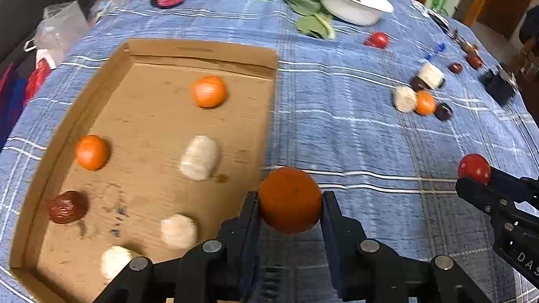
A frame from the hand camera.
Camera-to-cardboard tray at <135, 103> range (mm)?
Estimated at 239 mm.

Ignore everything else; how wide is the orange at <288, 194> (mm)?
I'd estimate 28 mm.

What distance separates the orange at <288, 194> from the camera (mm)?
Close to 108 mm.

